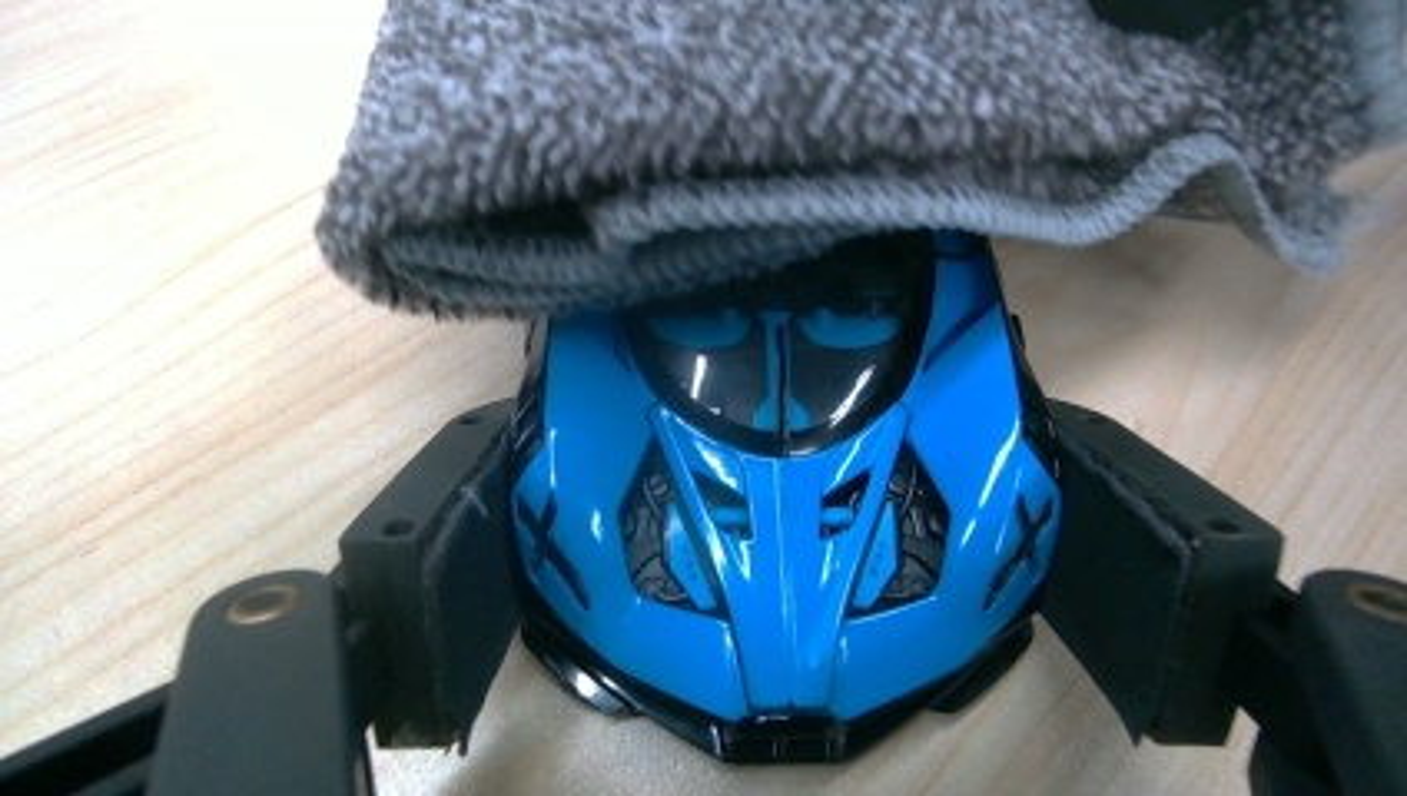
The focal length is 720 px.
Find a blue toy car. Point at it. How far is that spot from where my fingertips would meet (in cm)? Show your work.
Where the fingertips would meet: at (765, 446), depth ~ 11.4 cm
Blue toy car: at (784, 499), depth ~ 7.6 cm
Ahead = object depth - fingertip depth = 7.6 - 11.4 = -3.8 cm
Right of the fingertips ~ -0.1 cm
Down from the fingertips ~ 0.3 cm
Total distance = sqrt(ahead**2 + right**2 + down**2) = sqrt((-3.8)**2 + (-0.1)**2 + 0.3**2) = 3.8 cm
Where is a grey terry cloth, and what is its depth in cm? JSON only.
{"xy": [612, 150], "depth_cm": 6.7}
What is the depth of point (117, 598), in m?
0.102
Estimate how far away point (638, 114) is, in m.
0.068
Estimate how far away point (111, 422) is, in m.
0.117
